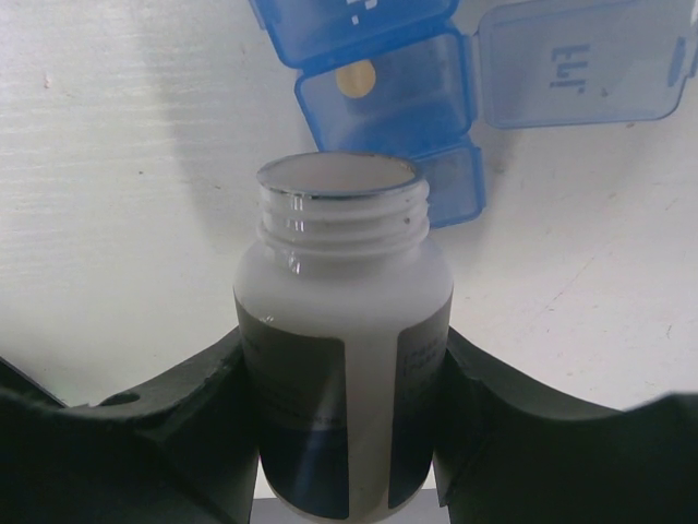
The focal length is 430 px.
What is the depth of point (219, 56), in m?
0.108
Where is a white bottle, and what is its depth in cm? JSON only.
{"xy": [345, 286], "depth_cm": 8.1}
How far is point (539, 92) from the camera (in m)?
0.118
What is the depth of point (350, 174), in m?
0.090
